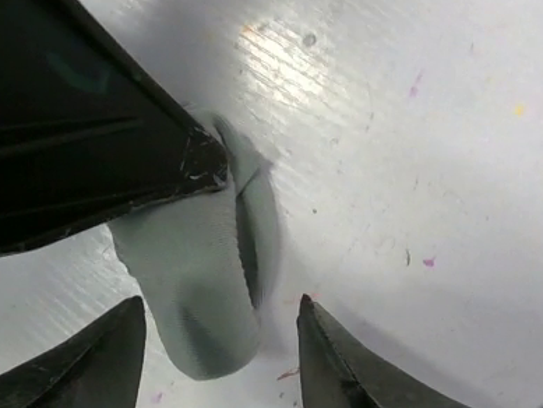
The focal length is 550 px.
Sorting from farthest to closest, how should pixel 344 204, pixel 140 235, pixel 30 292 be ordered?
1. pixel 30 292
2. pixel 344 204
3. pixel 140 235

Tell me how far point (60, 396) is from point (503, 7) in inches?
6.48

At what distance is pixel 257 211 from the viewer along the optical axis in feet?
0.620

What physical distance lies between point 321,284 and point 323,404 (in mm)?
84

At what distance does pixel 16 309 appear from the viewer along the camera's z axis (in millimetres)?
207

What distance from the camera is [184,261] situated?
0.540 ft

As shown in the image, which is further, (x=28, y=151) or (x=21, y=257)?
(x=21, y=257)

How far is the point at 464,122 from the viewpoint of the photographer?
177 mm

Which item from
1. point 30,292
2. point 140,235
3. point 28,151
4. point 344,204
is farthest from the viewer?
point 30,292

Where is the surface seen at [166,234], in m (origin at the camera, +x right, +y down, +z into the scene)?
(-0.032, 0.009, 0.164)

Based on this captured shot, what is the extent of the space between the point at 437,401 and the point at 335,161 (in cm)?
11.2

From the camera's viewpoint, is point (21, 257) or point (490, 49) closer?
point (490, 49)

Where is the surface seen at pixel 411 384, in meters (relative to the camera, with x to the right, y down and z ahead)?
(0.023, 0.030, 0.089)

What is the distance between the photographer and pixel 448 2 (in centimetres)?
17.7

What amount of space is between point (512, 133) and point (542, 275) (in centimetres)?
4.5

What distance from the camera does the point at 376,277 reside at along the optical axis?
183 mm

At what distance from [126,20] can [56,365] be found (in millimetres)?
139

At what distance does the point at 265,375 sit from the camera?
19.0 cm

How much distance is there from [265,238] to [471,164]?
0.070m

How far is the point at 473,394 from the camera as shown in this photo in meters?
0.178

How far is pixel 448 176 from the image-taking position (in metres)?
0.178

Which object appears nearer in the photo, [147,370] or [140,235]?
[140,235]

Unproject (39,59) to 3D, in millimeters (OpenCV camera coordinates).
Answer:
(-51, -32, 121)
